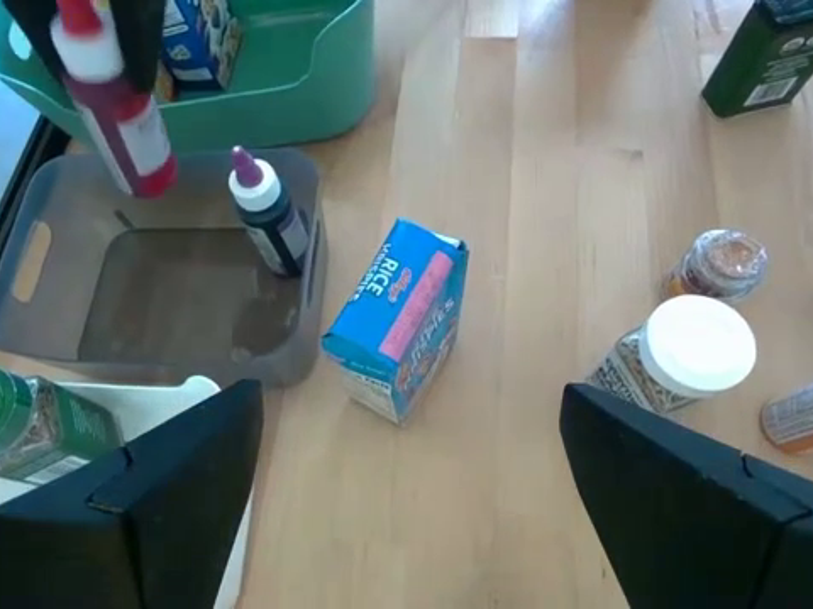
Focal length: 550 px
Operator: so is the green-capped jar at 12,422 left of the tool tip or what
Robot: yes
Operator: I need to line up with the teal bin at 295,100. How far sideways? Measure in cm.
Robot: 5.6 cm left
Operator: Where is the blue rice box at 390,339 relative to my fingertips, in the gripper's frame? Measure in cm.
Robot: 0.3 cm right / 3.8 cm down / 12.3 cm forward
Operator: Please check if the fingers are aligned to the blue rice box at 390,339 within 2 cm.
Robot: no
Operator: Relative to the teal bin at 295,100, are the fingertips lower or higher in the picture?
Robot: lower
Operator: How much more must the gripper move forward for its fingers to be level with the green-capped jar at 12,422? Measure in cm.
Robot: approximately 13.4 cm
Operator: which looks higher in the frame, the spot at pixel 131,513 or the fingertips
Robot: the fingertips
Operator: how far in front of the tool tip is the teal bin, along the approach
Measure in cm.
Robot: approximately 31.6 cm
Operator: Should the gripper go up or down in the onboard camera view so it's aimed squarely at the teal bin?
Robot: up
